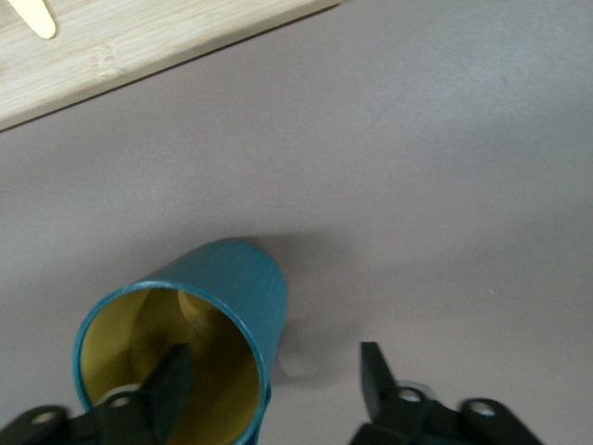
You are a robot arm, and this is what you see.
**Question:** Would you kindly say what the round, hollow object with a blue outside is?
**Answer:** A cup or mug

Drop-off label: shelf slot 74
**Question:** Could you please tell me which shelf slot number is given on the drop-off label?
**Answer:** 74

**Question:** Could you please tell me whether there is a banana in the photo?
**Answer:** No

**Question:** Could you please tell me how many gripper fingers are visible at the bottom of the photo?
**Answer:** Two

**Question:** Along the viewing direction, how far away is the surface at (394, 83)? No need to be exact.
**Answer:** 209 millimeters.

